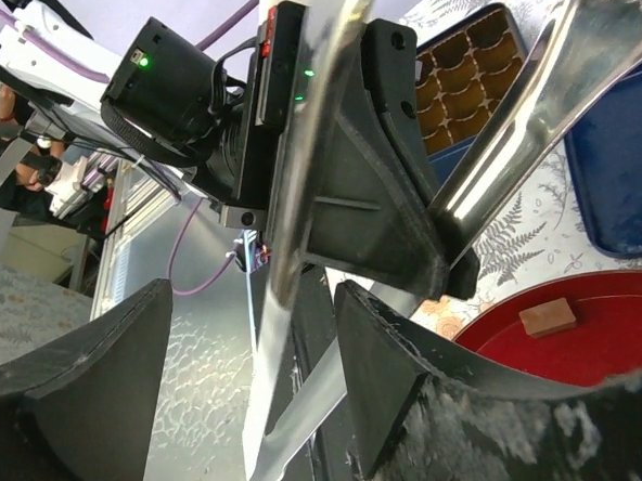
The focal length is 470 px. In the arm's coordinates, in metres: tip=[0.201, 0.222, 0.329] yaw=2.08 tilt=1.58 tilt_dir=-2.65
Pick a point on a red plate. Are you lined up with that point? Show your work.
Red plate: at (636, 332)
Going straight down, the gripper lands at: (565, 470)
Offset right in the image ≈ 0.080 m
Offset up in the image ≈ 0.078 m
Image right, in the arm's axes = (cos(yaw), sin(yaw)) = (cos(2.08), sin(2.08)) = (-0.487, 0.873)
Image up, in the arm's axes = (-sin(yaw), cos(yaw)) = (-0.873, -0.487)
Move = offset right × image right + offset up × image up = 0.080 × (-0.487, 0.873) + 0.078 × (-0.873, -0.487) = (-0.107, 0.032) m
Target = tip + move = (0.201, 0.222) + (-0.107, 0.032) = (0.094, 0.254) m
Length of the move = √((-0.107)² + 0.032²) = 0.112 m
Lined up (within 0.02 m)? 0.112 ≥ 0.02, so no
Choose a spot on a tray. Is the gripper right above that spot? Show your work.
Tray: at (639, 142)
Going straight down, the gripper lands at: (565, 470)
Offset right in the image ≈ 0.154 m
Offset up in the image ≈ 0.231 m
Image right, in the arm's axes = (cos(yaw), sin(yaw)) = (cos(2.08), sin(2.08)) = (-0.487, 0.873)
Image up, in the arm's axes = (-sin(yaw), cos(yaw)) = (-0.873, -0.487)
Move = offset right × image right + offset up × image up = 0.154 × (-0.487, 0.873) + 0.231 × (-0.873, -0.487) = (-0.277, 0.022) m
Target = tip + move = (0.201, 0.222) + (-0.277, 0.022) = (-0.076, 0.244) m
Length of the move = √((-0.277)² + 0.022²) = 0.278 m
Lined up (within 0.02 m)? 0.278 ≥ 0.02, so no
